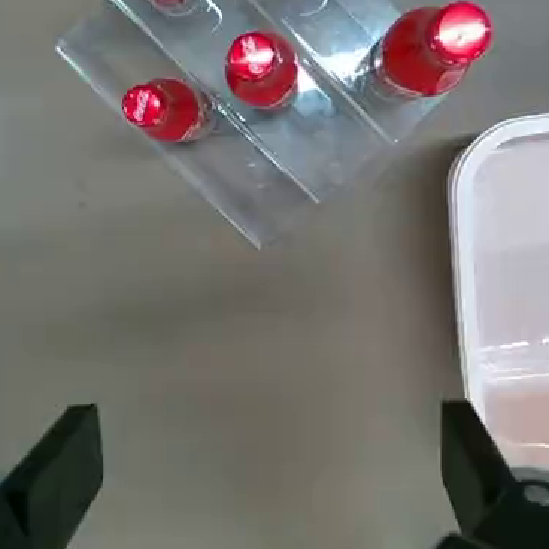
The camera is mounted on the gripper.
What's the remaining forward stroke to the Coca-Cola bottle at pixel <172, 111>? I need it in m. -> 0.267 m along the approach axis.
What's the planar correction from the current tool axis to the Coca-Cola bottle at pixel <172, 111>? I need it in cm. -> To line the gripper up with the Coca-Cola bottle at pixel <172, 111> in its own frame, it should move 8.9 cm left and 9.0 cm up.
